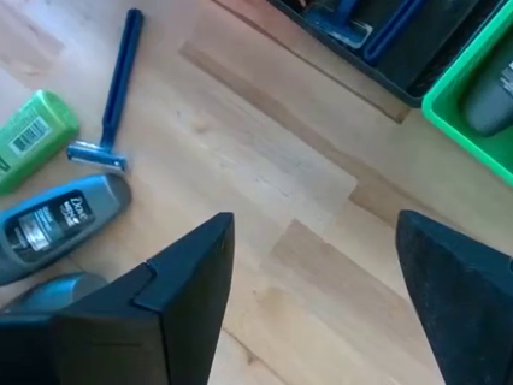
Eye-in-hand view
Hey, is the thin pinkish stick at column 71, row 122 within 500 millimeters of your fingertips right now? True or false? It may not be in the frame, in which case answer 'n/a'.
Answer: n/a
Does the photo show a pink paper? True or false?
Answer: false
